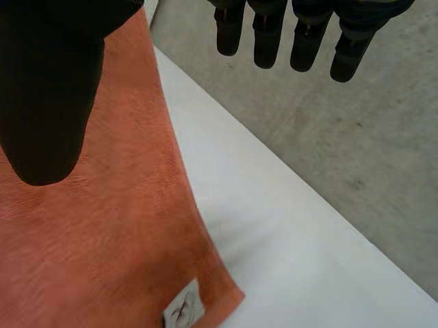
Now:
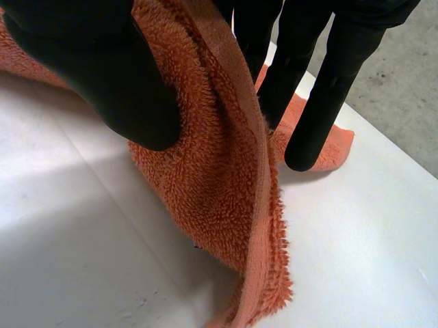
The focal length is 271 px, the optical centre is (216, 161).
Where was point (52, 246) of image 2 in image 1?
out of view
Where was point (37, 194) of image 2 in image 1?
out of view
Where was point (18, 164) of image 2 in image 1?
out of view
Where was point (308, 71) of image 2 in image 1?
[293, 169]
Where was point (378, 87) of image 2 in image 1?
[354, 190]
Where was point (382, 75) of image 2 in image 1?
[358, 181]
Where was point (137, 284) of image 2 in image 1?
out of view
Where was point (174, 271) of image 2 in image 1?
out of view
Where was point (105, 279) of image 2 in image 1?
out of view
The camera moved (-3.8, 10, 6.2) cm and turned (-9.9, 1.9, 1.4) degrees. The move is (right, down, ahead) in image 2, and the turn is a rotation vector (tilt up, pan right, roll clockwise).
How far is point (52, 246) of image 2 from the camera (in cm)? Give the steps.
In image 1: out of view, so can't triangulate
Estimated depth ~ 9.9 cm
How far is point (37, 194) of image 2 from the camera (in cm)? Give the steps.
In image 1: out of view, so can't triangulate
Estimated depth ~ 11.0 cm
